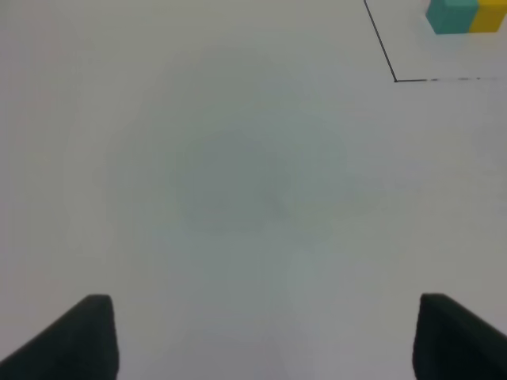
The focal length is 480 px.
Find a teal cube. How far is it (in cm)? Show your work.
Position in the image: (449, 16)
Edge pixels: (426, 17), (474, 17)
Size in the image = 474 - 426 = 48 px
Real size ~ 5.5 cm
Depth = focal length * real size / size in the image = 480 * 5.5 / 48 = 55.0 cm
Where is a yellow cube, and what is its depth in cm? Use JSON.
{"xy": [492, 20], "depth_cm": 56.9}
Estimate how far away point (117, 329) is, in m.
0.350
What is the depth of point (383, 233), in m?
0.411
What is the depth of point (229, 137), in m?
0.470
